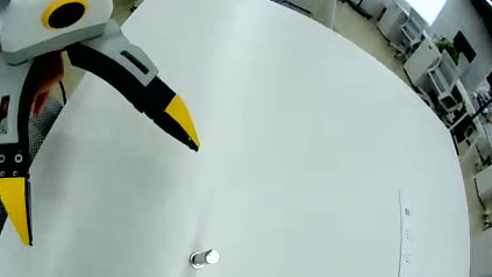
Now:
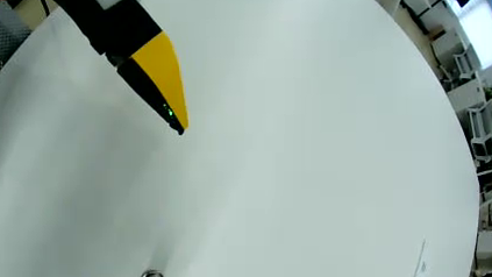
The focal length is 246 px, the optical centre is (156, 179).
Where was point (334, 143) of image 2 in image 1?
[287, 141]
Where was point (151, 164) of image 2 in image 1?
[169, 182]
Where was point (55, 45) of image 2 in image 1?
[80, 115]
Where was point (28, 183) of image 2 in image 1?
[85, 210]
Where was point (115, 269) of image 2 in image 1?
[161, 256]
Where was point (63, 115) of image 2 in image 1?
[101, 161]
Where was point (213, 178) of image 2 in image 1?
[210, 182]
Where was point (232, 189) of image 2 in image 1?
[224, 186]
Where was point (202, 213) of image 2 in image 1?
[209, 205]
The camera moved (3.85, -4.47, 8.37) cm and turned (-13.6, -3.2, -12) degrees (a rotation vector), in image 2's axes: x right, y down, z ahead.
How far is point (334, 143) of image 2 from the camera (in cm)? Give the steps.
Same point in image 1: (287, 141)
Lens distortion: too large to triangulate
Depth ≈ 19.0 cm
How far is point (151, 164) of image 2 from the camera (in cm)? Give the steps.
Same point in image 1: (169, 182)
Lens distortion: small
With the camera's turn undone = (169, 182) rotated by (13.6, 3.2, 12) degrees = (189, 127)
Parallax in x = 189 - 151 = 38 px
Pixels from centre = 189 - 156 = 33 px
Depth = (focal length × move right - pixels from centre × move ahead) / parallax = (246 × 3.85 - 33 × 8.37) / 38 = (947.1 - 276.21) / 38 = 670.89 / 38 = 17.7 cm
